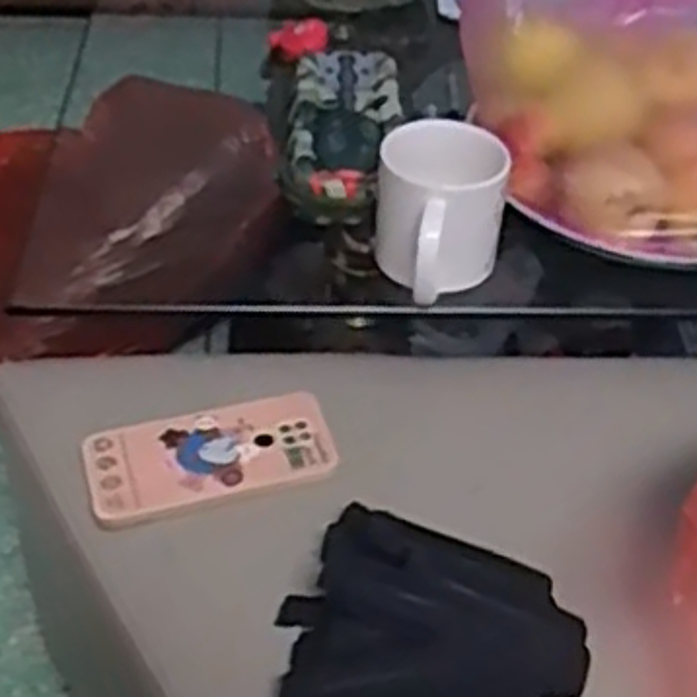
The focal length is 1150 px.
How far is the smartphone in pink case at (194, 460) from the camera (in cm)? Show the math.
Opposite edges: (87, 486), (328, 426)
Actual size: about 15.6 cm
Apparent size = sqrt((328 - 87)^2 + (486 - 426)^2) = 248 px
Depth = focal length * actual size / apparent size = 1150 * 15.6 / 248 = 72.3 cm
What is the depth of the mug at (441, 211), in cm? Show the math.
Opposite edges: (430, 118), (430, 305)
Actual size: about 12.9 cm
Apparent size = 305 - 118 = 187 px
Depth = focal length * actual size / apparent size = 1150 * 12.9 / 187 = 79.3 cm
